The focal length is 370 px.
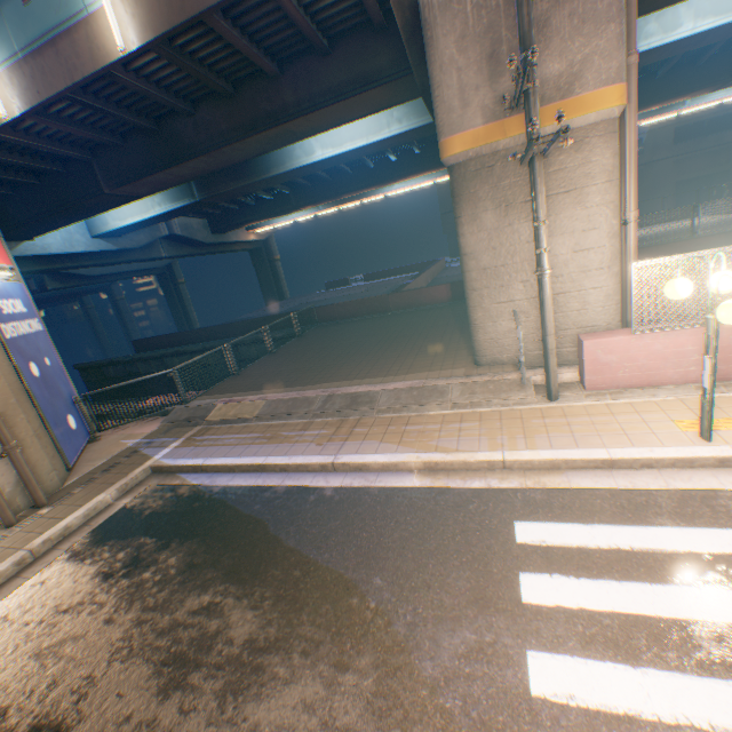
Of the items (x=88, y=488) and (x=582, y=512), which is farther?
(x=88, y=488)

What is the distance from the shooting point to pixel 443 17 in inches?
263

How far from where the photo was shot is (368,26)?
10.5m

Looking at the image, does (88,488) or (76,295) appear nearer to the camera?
(88,488)

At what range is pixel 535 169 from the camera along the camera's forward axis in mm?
5617

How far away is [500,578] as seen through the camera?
12.7 ft

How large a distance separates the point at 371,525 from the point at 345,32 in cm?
1323

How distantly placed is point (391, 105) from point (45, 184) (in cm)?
1514

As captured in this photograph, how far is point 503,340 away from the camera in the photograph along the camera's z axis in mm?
8383

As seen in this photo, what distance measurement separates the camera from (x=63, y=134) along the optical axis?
42.7 ft

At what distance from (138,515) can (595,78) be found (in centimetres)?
1112

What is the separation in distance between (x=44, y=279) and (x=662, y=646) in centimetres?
4690

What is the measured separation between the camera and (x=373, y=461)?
6176 mm

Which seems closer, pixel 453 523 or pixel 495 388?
pixel 453 523

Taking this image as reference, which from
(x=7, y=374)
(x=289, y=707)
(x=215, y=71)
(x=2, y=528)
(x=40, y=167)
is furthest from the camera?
(x=40, y=167)

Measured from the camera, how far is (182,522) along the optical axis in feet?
19.9

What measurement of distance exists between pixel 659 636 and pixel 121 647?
5341 millimetres

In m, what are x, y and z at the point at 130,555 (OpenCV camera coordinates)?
(-3.56, 2.87, 5.55)

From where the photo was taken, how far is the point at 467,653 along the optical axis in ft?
10.7

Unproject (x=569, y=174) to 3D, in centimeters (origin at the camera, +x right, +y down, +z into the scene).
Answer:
(387, -365, 698)

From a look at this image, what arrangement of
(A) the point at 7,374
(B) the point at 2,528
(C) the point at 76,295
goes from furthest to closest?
(C) the point at 76,295 > (A) the point at 7,374 > (B) the point at 2,528

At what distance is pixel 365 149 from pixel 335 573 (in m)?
18.0

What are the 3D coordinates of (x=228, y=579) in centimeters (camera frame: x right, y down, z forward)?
(-176, 273, 468)
